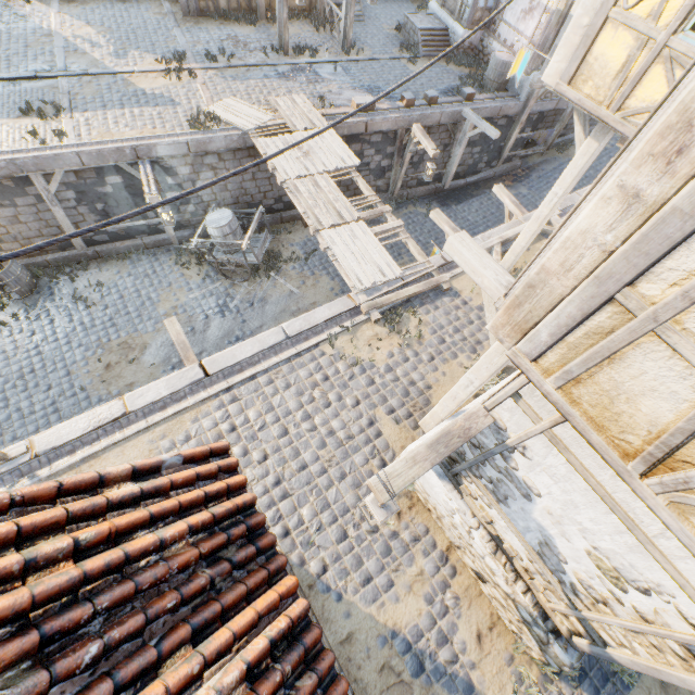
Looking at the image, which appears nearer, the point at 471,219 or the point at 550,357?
the point at 550,357

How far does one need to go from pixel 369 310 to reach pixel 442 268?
2512 millimetres

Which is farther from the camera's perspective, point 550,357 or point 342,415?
point 342,415

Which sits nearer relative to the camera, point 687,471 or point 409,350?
point 687,471

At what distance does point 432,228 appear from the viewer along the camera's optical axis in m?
14.7

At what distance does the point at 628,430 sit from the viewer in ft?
7.84

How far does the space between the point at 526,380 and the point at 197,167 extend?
472 inches

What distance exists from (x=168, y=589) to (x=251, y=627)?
631 mm

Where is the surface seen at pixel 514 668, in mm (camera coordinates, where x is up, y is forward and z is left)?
(-4711, 5102, -2447)

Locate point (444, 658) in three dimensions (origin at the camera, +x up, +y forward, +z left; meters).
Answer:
(-4.53, 5.06, -1.41)

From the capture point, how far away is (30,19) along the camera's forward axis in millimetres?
12875

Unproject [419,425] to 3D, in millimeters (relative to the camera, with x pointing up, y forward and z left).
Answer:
(-1516, 6785, -1410)

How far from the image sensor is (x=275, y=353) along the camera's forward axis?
283 inches

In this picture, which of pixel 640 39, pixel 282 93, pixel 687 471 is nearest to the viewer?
pixel 687 471

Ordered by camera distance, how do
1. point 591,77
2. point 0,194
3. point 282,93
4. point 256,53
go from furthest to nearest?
1. point 256,53
2. point 282,93
3. point 0,194
4. point 591,77

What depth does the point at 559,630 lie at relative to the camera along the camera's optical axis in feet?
14.9

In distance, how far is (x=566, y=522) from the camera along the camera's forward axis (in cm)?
362

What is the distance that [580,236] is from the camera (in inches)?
82.9

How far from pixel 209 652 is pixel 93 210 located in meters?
12.8

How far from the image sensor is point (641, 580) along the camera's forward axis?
312 centimetres

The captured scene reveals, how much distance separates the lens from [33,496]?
6.72ft

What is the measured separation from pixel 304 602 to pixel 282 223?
43.2 ft

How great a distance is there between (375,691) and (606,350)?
18.1 ft
